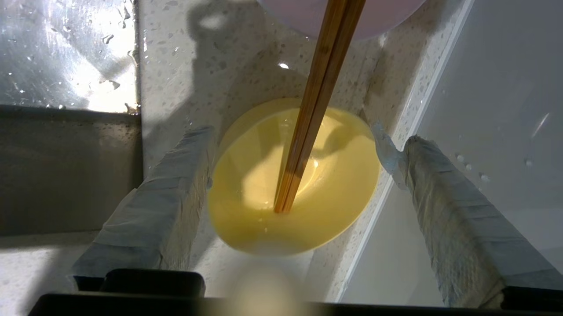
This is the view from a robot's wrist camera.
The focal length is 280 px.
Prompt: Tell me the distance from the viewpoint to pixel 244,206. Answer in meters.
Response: Roughly 0.216 meters.

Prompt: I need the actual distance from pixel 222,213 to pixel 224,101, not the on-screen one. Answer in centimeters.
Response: I'd say 7.7 centimeters.

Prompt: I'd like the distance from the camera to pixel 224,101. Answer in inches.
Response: 7.6 inches or so.

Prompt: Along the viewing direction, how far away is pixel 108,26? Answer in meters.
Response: The camera is 0.321 meters from pixel 108,26.

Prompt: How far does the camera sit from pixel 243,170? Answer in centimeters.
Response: Roughly 21.0 centimeters.

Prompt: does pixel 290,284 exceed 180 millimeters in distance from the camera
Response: Yep

